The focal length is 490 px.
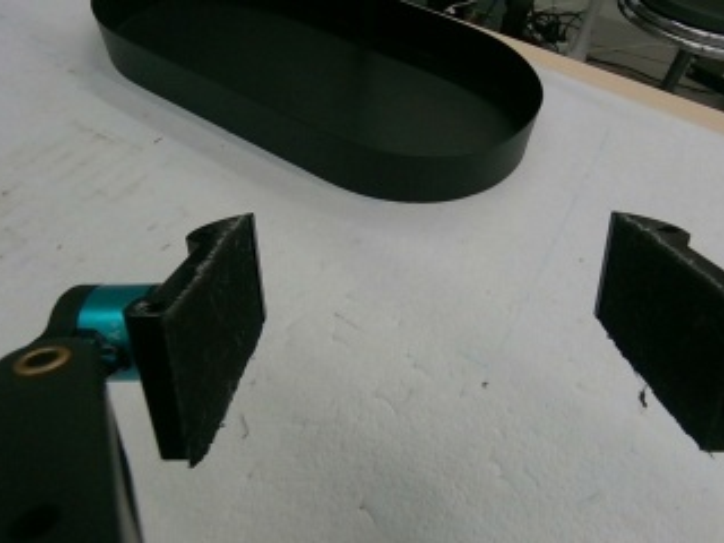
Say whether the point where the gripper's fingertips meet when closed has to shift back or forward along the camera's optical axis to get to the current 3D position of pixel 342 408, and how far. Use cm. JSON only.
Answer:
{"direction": "forward", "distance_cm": 6.6}

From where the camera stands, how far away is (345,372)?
187mm

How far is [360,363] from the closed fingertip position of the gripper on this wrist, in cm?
8.4

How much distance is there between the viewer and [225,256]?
0.314 feet

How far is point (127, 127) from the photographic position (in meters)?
0.278

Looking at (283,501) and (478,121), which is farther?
(478,121)

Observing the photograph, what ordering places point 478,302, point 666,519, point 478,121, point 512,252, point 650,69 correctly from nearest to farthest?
point 666,519
point 478,302
point 512,252
point 478,121
point 650,69

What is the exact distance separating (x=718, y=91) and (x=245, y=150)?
200.4 centimetres

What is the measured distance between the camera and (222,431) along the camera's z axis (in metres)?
0.170

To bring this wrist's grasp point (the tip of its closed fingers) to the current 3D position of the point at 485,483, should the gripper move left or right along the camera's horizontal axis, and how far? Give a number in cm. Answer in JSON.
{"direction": "right", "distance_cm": 2.6}

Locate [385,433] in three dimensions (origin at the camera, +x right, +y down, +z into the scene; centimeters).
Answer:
(0.9, 5.7, 17.2)

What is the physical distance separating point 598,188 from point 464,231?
89 mm

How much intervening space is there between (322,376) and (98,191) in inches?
5.87

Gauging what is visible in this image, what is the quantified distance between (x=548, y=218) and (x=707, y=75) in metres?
1.929

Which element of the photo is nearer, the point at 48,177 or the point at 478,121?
the point at 48,177

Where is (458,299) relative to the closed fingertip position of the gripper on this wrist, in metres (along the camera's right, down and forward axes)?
(0.026, 0.006, 0.100)

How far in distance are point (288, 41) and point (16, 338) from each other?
260mm

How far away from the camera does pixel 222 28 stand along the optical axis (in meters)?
0.359

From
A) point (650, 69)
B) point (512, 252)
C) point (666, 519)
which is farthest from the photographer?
point (650, 69)

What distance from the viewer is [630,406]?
182 millimetres

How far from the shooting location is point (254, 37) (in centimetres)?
35.4

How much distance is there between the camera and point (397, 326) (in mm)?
201

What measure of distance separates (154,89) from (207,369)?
0.857 feet

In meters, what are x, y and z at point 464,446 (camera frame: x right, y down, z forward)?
(0.036, 0.061, 0.169)

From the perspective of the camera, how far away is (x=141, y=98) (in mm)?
297

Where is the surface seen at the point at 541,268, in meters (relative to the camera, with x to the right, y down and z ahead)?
(0.084, -0.002, 0.225)

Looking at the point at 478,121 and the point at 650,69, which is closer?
the point at 478,121
